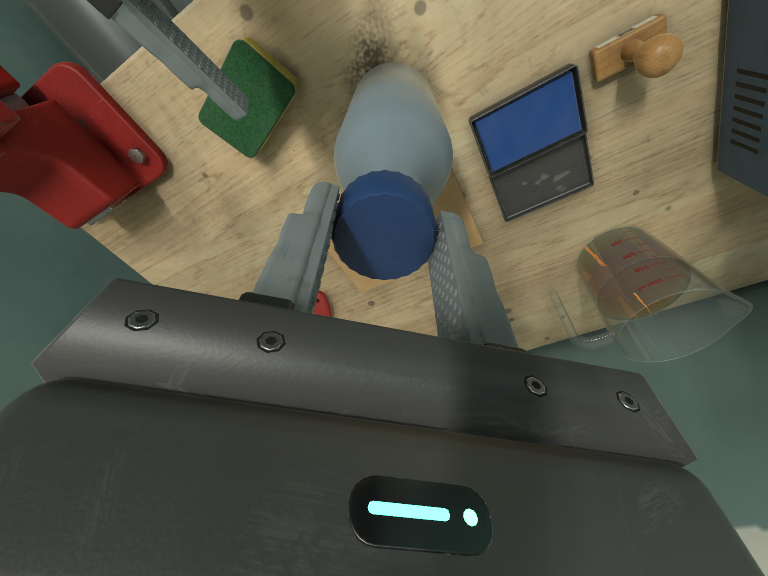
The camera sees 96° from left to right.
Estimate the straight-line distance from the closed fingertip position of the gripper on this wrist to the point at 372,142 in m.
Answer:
0.089

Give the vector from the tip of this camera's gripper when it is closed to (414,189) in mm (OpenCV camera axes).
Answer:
(11, -8, -16)

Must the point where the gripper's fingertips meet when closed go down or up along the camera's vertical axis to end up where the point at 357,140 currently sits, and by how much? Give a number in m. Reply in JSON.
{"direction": "up", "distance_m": 0.064}

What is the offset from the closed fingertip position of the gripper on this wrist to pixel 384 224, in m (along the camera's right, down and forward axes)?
(0.000, 0.006, -0.016)

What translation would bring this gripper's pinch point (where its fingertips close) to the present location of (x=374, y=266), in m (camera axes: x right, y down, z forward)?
(-0.005, 0.021, -0.003)

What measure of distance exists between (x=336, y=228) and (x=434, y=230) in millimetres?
38

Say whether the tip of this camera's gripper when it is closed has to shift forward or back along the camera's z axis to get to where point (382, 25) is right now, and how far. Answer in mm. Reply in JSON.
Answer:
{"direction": "forward", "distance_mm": 181}

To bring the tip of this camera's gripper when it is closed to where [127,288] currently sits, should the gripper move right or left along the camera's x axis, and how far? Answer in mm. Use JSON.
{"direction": "left", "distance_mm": 46}

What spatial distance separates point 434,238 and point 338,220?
3.8cm

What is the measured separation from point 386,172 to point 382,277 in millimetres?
43

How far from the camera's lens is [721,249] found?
48.6 centimetres

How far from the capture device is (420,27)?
13.05 inches

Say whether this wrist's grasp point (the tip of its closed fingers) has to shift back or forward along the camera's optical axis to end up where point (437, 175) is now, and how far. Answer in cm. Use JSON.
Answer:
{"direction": "forward", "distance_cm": 7.9}

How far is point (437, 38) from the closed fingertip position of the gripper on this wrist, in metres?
0.289

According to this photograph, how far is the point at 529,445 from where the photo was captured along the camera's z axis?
0.058 meters

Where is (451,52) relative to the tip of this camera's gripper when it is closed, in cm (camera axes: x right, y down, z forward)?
(6.7, -20.5, 19.4)

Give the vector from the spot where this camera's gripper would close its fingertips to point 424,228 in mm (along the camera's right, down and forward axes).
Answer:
(15, 7, -15)

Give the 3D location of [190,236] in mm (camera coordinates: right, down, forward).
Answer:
(-275, -73, 489)

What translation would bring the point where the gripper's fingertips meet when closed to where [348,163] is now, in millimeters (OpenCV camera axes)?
(-24, -52, 77)

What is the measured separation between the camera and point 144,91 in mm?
372
